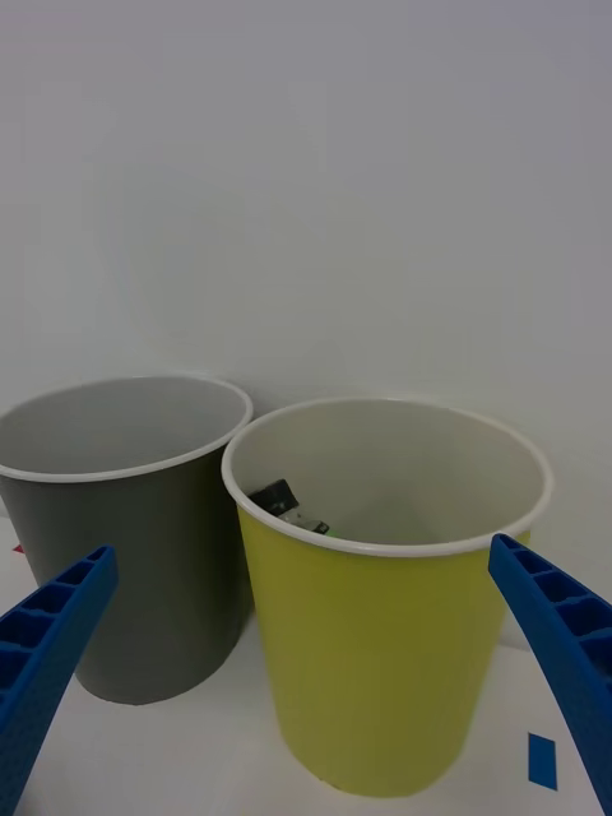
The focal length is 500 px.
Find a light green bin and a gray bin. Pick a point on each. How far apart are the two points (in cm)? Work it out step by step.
Light green bin: at (378, 663), depth ≈ 28.1 cm
Gray bin: at (142, 601), depth ≈ 36.1 cm
Difference across the image ≈ 15.9 cm
Depth difference = 36.1 − 28.1 = 8.0 cm
Total distance = √(difference across the image² + depth difference²) = √(15.9² + 8.0²) = 17.8 cm
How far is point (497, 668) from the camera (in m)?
0.44
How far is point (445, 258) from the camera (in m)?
0.36
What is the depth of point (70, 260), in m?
0.48
